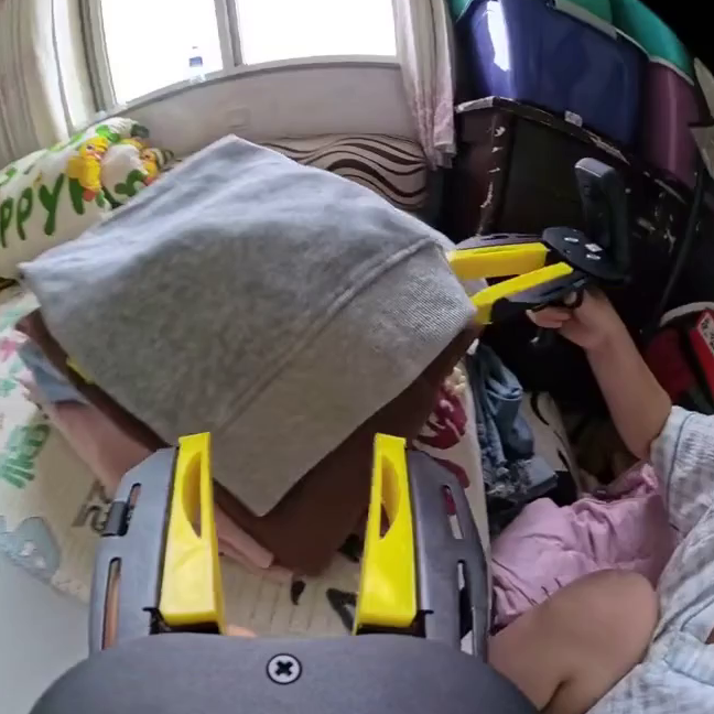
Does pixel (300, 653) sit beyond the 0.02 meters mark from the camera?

yes

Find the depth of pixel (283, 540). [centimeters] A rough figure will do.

Pixel (283, 540) sits about 17 centimeters away.

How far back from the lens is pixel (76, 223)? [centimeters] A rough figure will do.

Around 69 centimeters.

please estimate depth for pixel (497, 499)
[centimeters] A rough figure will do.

Close to 42 centimeters.

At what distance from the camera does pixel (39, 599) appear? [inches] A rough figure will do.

4 inches or so.

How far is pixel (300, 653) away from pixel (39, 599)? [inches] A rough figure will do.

I get 10 inches.

